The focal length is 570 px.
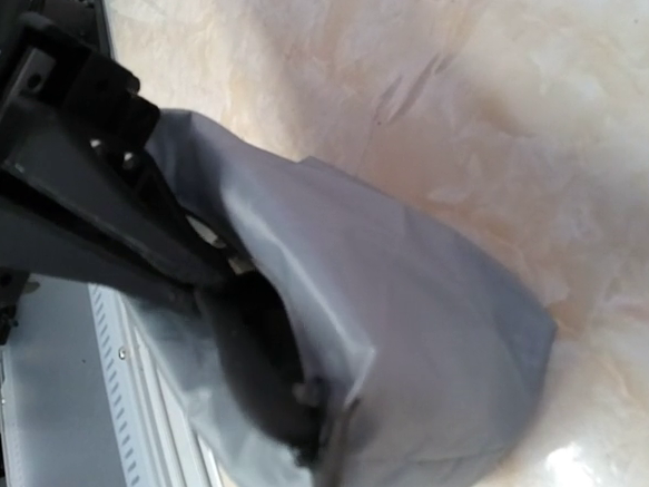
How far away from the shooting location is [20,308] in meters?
0.710

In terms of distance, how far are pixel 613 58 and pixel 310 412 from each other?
0.147m

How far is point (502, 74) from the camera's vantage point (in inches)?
7.91

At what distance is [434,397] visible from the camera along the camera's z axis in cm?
12.0

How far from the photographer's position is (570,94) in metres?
0.180

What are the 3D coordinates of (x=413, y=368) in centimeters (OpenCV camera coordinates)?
(1.8, 2.6, 11.6)

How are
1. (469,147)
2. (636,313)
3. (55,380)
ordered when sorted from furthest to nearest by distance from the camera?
(55,380) > (469,147) > (636,313)

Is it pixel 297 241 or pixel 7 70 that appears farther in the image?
pixel 7 70

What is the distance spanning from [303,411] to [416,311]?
0.116 feet

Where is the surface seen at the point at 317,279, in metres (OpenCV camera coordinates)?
(-0.001, 0.008, 0.125)

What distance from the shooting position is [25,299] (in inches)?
27.37

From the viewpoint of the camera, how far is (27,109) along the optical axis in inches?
6.16

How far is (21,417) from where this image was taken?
666 millimetres

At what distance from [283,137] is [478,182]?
0.420ft

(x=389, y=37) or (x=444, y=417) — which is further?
(x=389, y=37)

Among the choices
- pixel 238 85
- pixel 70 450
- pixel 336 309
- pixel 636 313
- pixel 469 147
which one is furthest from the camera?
pixel 70 450

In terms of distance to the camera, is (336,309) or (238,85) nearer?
(336,309)

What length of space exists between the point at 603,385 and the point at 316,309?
0.101m

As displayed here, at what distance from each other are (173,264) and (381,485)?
86 millimetres

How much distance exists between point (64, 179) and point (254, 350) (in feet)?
0.253

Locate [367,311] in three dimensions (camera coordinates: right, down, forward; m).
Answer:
(0.009, 0.014, 0.119)

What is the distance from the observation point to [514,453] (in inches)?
7.12

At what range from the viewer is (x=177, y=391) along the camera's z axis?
164mm
